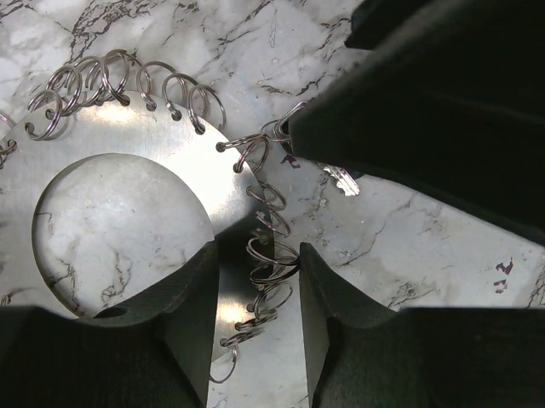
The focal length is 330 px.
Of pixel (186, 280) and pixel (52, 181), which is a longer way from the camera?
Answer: pixel (52, 181)
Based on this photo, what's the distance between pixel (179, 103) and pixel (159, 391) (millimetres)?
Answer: 123 millimeters
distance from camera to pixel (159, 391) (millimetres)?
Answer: 68 millimeters
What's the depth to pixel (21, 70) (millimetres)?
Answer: 145 millimeters
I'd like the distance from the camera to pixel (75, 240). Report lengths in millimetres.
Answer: 161 millimeters
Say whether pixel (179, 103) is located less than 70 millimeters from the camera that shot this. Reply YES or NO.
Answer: NO
